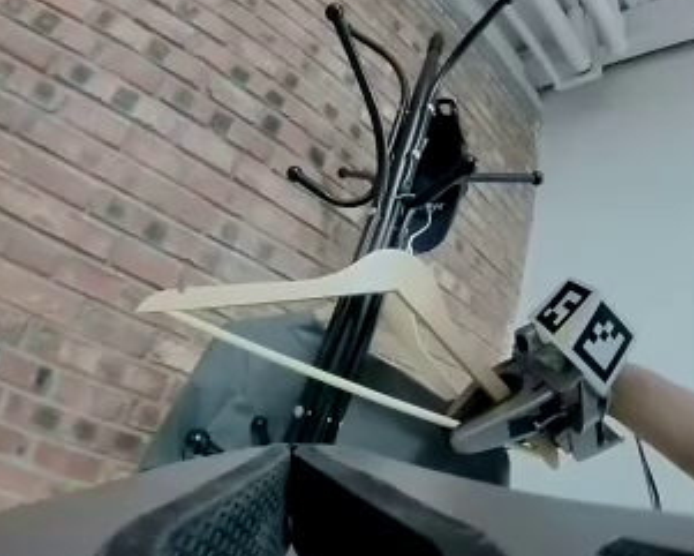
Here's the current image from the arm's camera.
The estimated distance from the surface at (155, 342) to the surface at (559, 128) is 176.1 cm.
Of the surface at (68, 257) and the surface at (155, 342), the camera is farther from the surface at (155, 342).
The distance between the camera and the surface at (100, 192) comes out to 45.7 cm.
The distance between the camera and the surface at (559, 128) comes out to 142.9 cm.
In the real scene, the surface at (88, 324) and the surface at (201, 208) are separated by 27.1 cm, point to point.
The distance between the camera and the surface at (88, 324) comes out to 44.6 cm.
The depth at the surface at (584, 77) is 121.2 cm.
The picture puts the surface at (201, 208) at a depth of 56.4 cm.
